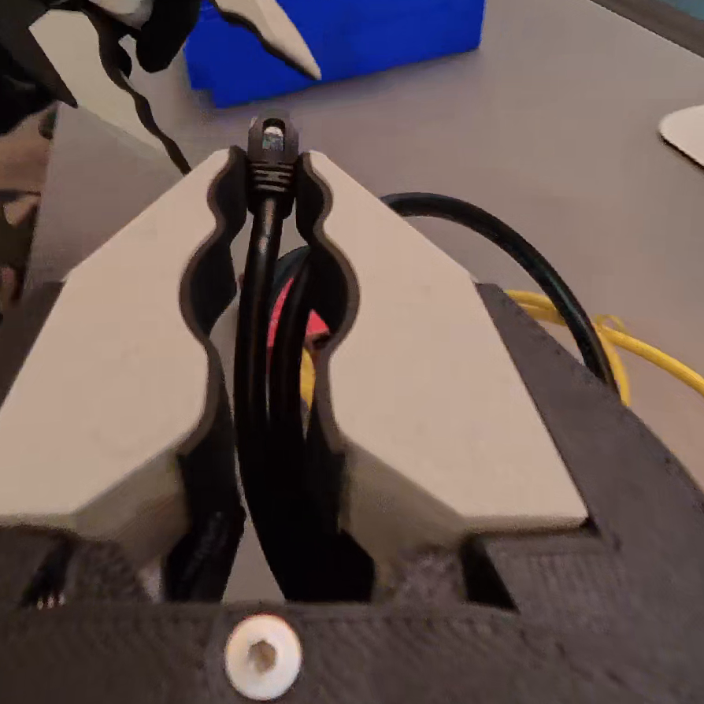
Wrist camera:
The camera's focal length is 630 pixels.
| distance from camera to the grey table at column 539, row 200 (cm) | 43.7 |
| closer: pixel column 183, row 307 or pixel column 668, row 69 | pixel column 183, row 307 |
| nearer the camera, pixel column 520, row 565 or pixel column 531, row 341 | pixel column 520, row 565 |
